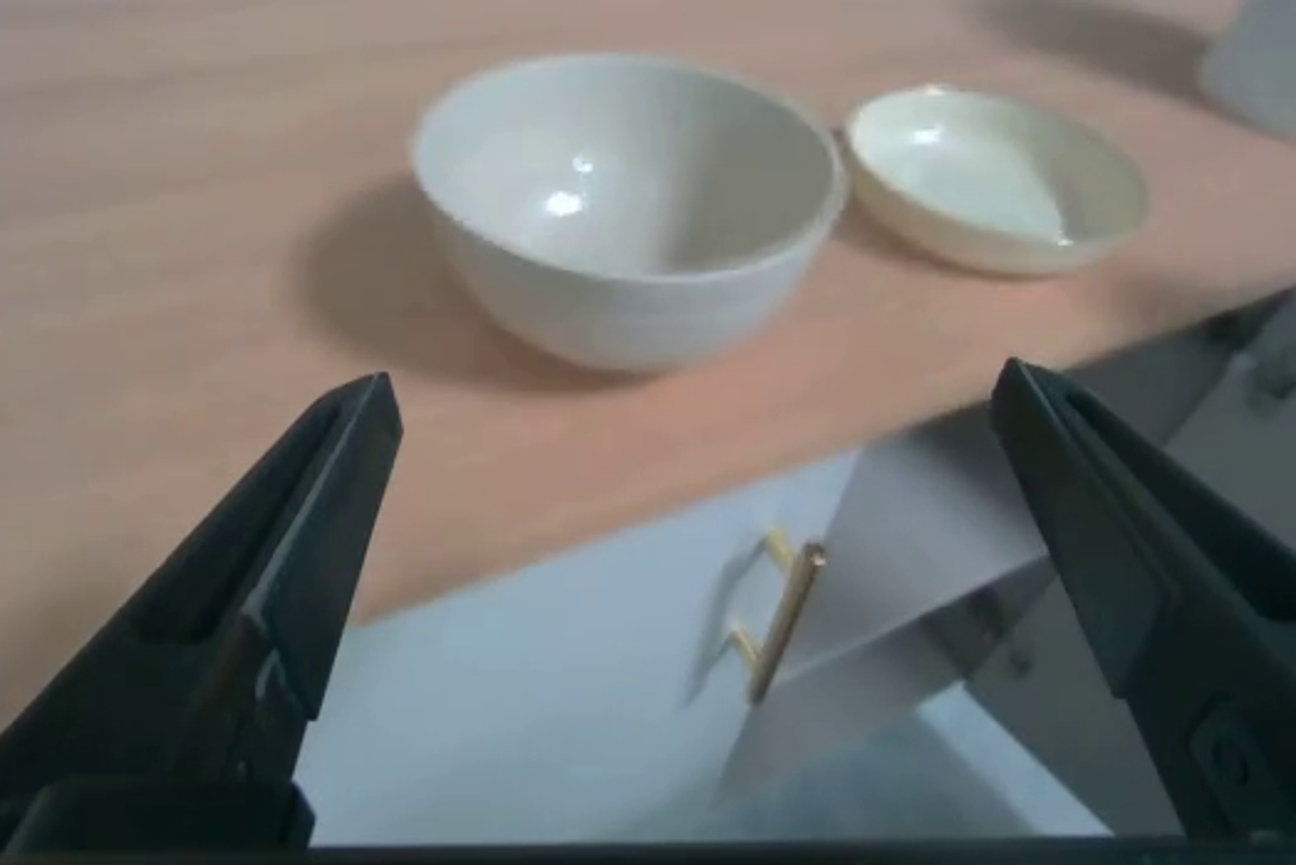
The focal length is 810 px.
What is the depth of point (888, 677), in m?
1.006
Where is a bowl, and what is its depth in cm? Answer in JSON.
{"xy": [633, 184], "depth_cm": 34.5}
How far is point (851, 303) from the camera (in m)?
0.355
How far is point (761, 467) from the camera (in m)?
0.293
